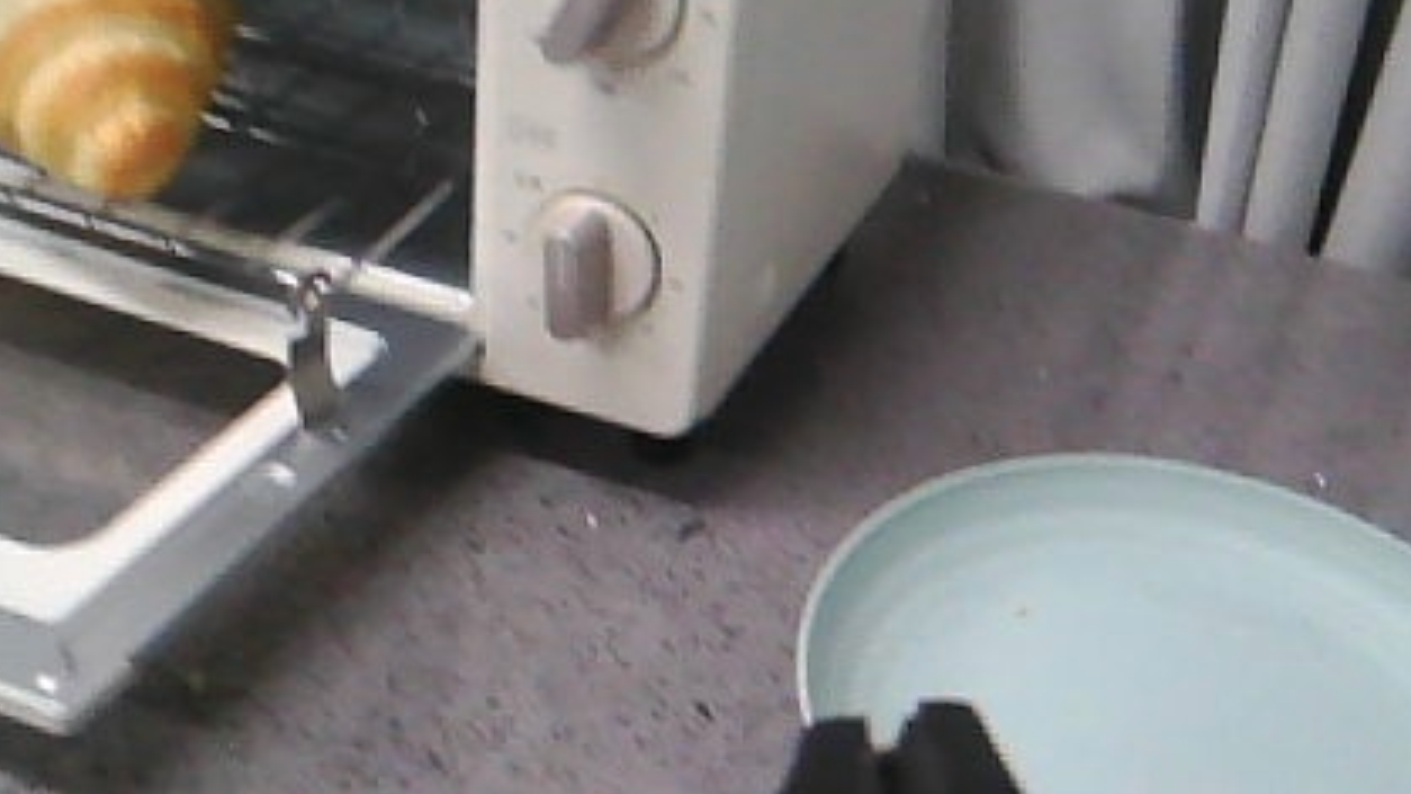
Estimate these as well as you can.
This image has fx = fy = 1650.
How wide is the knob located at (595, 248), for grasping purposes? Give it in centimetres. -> 2.9
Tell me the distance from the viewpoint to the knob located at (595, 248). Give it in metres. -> 0.433
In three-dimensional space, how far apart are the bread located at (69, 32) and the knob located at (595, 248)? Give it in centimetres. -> 14.7
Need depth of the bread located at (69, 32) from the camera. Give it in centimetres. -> 43.4
